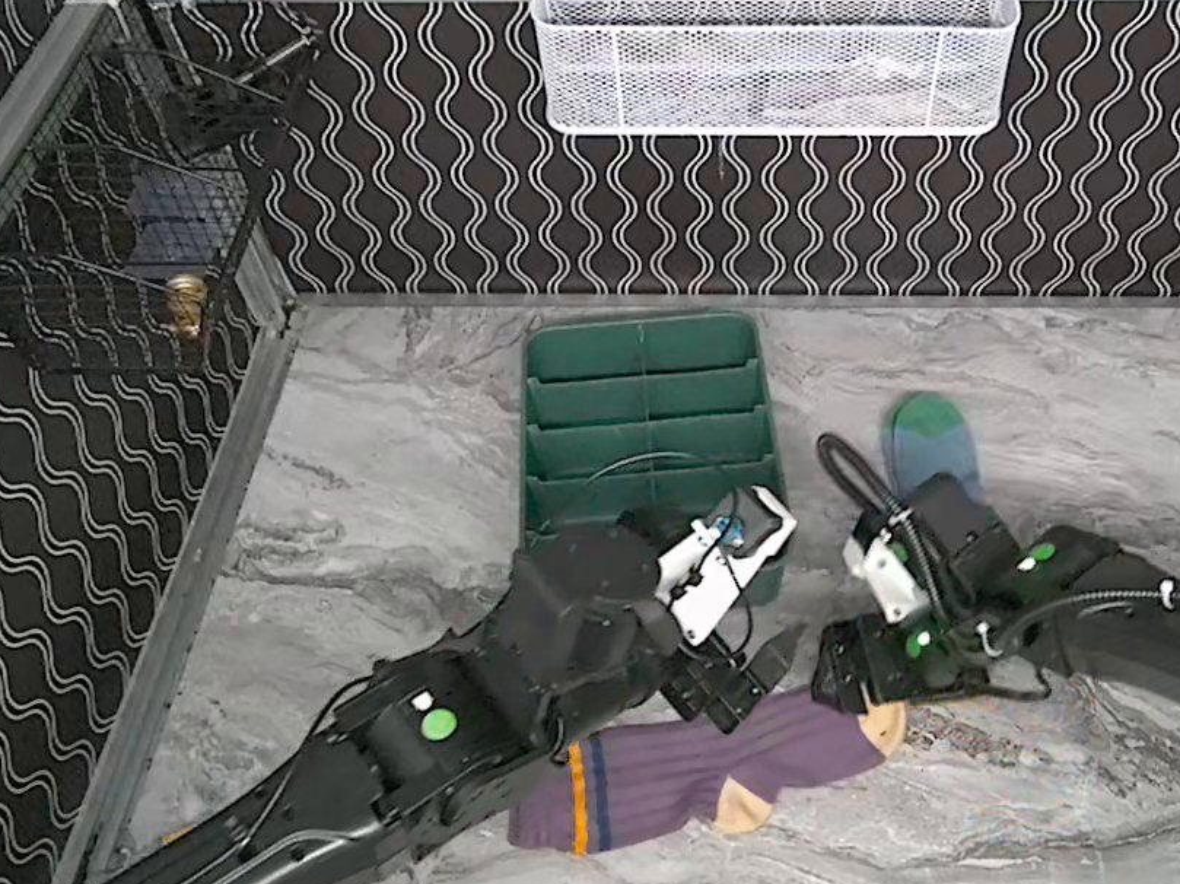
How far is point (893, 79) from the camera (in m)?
0.973
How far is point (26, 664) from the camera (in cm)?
85.5
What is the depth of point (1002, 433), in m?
1.119
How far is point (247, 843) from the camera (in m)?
0.465
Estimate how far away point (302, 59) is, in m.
0.930
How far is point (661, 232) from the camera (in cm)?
120.4
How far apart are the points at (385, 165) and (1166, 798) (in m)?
0.952
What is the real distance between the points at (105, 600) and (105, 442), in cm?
13.8
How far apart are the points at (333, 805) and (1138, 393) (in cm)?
92.1
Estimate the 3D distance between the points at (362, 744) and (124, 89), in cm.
76.8
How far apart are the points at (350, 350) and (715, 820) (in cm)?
64.8
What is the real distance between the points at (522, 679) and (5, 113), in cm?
62.5
